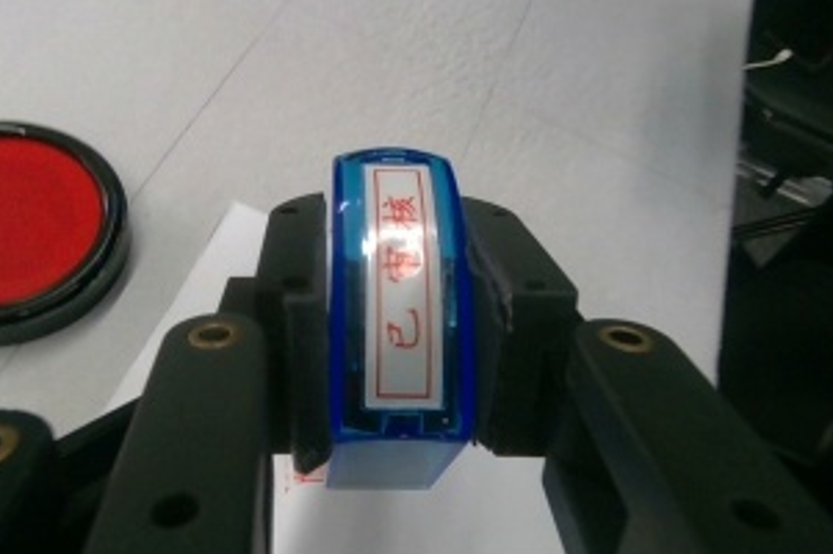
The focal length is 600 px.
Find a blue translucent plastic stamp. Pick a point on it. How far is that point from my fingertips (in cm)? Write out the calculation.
Where the fingertips would meet: pixel (372, 278), depth ≈ 10.8 cm
Blue translucent plastic stamp: pixel (399, 297), depth ≈ 9.4 cm
Forward = object depth − fingertip depth = 9.4 − 10.8 = -1.4 cm
Right of the fingertips ≈ 0.4 cm
Down from the fingertips ≈ 0.4 cm
Distance = √(forward² + right² + down²) = √((-1.4)² + 0.4² + 0.4²) = 1.5 cm
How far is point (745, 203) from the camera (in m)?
1.122
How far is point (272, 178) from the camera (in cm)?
20.4
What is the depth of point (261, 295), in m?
0.084
